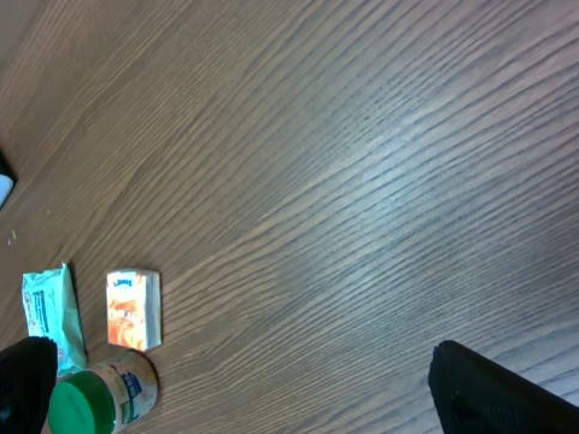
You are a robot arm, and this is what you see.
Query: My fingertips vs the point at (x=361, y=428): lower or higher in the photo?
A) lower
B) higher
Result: B
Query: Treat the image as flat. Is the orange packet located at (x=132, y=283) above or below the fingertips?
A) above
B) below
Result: A
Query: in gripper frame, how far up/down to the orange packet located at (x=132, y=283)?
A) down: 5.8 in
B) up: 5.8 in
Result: A
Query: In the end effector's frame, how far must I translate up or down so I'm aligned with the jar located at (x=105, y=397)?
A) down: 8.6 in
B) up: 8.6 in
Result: A
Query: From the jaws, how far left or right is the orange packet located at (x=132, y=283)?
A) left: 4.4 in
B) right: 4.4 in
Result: A
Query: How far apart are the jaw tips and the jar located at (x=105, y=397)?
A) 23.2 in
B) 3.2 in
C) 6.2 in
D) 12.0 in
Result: D
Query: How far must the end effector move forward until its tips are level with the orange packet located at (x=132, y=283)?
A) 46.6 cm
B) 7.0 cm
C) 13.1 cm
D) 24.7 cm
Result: D
